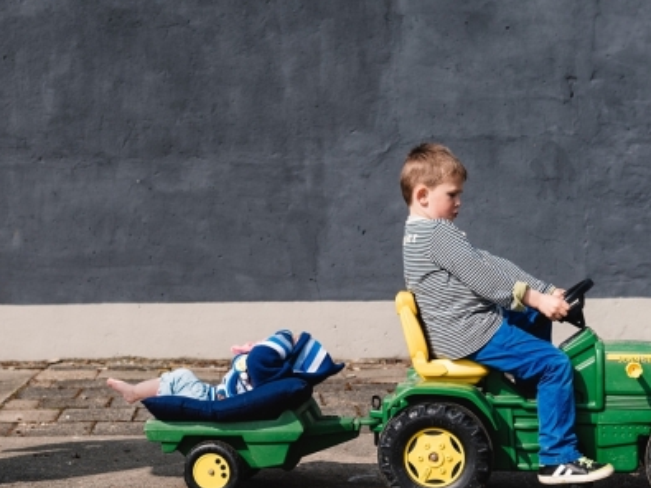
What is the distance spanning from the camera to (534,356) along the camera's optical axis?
4.61m

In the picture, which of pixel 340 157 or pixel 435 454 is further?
pixel 340 157

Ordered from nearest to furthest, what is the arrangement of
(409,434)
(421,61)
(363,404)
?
(409,434), (363,404), (421,61)

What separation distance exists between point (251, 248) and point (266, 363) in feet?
11.8

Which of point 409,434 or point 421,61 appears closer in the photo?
point 409,434

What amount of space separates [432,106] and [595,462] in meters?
4.00

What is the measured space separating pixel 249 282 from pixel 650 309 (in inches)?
101

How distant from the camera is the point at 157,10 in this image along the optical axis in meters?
8.30

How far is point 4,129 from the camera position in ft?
27.3

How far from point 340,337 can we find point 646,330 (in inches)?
76.6

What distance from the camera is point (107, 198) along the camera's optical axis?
328 inches

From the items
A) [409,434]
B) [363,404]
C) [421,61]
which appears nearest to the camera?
[409,434]

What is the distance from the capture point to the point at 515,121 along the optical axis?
8.32m

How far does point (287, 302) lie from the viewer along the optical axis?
27.3ft

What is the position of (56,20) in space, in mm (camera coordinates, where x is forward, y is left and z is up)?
(8285, 1741, 1447)

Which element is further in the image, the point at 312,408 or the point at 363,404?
the point at 363,404

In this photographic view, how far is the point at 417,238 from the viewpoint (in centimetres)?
482

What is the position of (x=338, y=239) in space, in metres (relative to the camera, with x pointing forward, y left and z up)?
(8.34, -0.08, 0.03)

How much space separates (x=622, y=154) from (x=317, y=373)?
413 centimetres

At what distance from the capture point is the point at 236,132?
27.3 ft

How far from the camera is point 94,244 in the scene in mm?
8330

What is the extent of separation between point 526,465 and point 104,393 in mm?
3153

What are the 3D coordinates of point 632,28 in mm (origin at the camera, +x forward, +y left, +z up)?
(8333, -1960, 1377)
